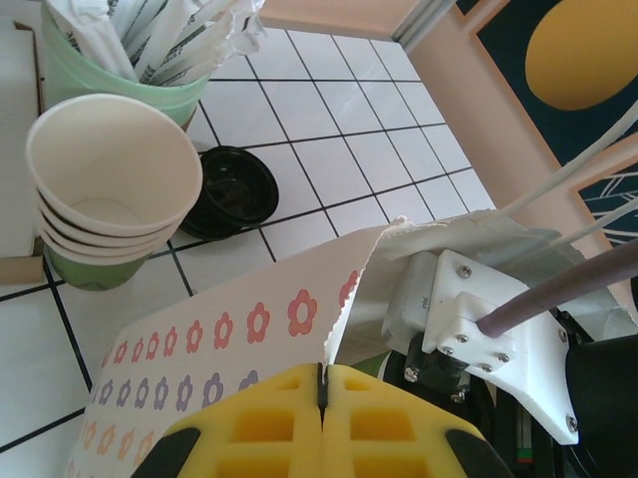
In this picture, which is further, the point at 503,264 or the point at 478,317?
the point at 503,264

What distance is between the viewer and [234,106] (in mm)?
490

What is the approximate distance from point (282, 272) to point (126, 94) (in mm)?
182

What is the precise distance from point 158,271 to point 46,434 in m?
0.145

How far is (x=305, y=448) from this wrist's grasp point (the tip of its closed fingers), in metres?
0.034

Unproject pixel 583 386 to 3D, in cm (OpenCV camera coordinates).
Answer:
(10.4, 5.7, 15.2)

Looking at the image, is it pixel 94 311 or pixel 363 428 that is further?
pixel 94 311

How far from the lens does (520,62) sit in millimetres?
704

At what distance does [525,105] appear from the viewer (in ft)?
2.344

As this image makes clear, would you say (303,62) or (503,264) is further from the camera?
(303,62)

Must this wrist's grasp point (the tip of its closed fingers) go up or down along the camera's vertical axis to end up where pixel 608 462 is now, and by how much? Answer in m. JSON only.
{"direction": "down", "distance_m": 0.048}

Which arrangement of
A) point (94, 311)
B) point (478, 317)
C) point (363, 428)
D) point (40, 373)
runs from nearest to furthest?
point (363, 428)
point (478, 317)
point (40, 373)
point (94, 311)

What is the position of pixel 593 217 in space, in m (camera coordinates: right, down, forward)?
(0.482, -0.041, 0.680)

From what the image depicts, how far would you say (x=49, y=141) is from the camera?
0.216m

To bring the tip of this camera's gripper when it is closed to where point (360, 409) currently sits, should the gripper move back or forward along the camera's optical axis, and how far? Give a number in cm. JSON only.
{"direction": "back", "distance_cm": 2.2}

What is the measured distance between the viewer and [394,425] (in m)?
0.072

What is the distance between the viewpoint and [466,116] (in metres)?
0.795

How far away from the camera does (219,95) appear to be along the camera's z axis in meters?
0.484

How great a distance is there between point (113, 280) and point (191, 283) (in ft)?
0.263

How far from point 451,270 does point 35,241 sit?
269 millimetres

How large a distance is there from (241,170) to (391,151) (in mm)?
296

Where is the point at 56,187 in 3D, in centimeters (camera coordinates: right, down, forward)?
(-17.1, -3.5, 25.5)

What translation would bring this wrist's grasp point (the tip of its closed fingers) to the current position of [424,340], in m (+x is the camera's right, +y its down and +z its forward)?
(0.038, 0.002, 0.050)

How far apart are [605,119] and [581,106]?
42 millimetres

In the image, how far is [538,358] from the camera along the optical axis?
0.150 metres

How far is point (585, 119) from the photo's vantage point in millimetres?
656

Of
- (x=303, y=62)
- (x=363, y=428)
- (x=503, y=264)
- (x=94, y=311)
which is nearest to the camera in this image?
(x=363, y=428)
